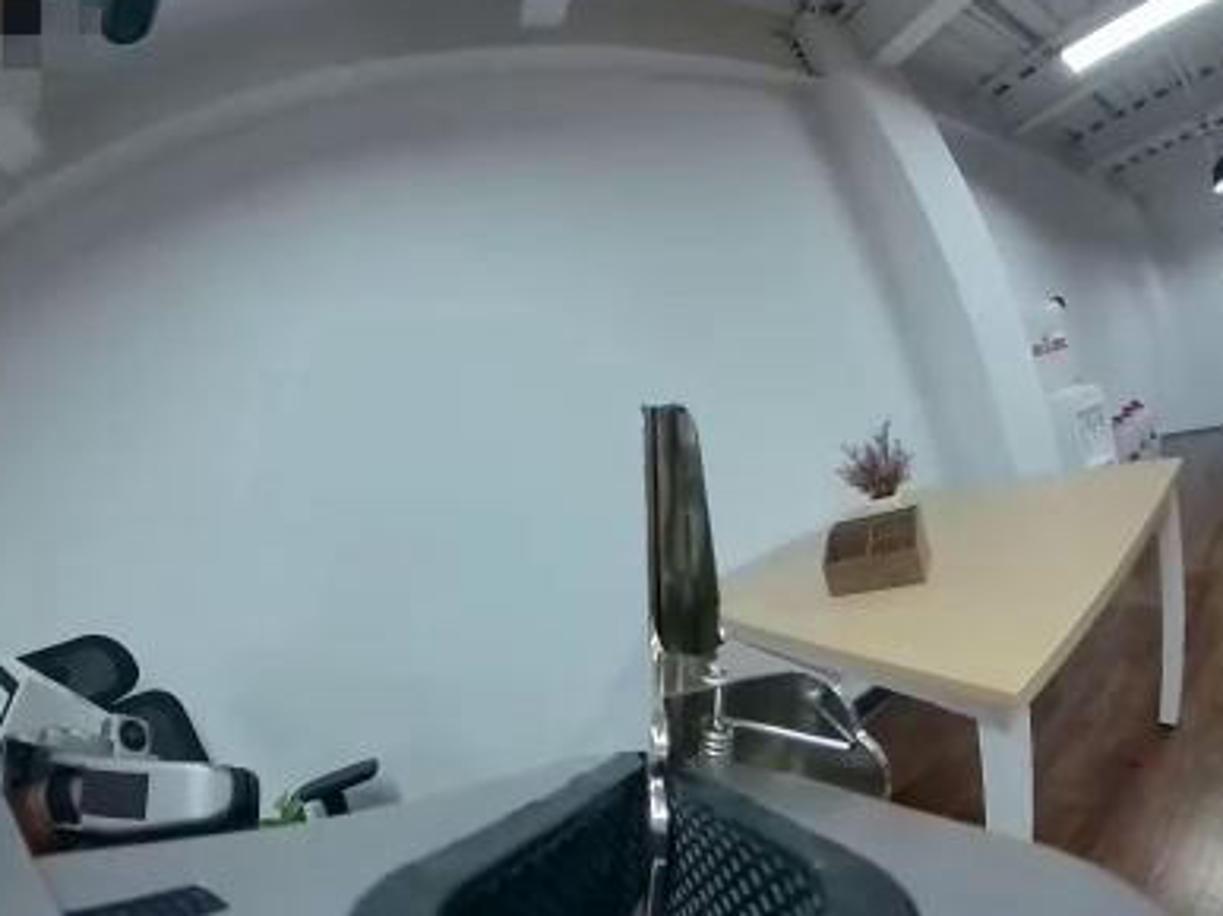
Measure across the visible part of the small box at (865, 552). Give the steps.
Actual size ≈ 18.6 cm
Endpoints: (827, 559), (924, 543)
Apparent size = √((924 - 827)² + (559 - 543)²) = 98 px
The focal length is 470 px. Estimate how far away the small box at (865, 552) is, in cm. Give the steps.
Depth = focal length × actual size / apparent size = 470 × 18.6 / 98 = 89.2 cm
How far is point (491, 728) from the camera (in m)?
1.041
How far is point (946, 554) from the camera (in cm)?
85.6
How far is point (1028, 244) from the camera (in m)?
1.821
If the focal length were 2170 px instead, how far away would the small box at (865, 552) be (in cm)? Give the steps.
Depth = focal length × actual size / apparent size = 2170 × 18.6 / 98 = 411.9 cm
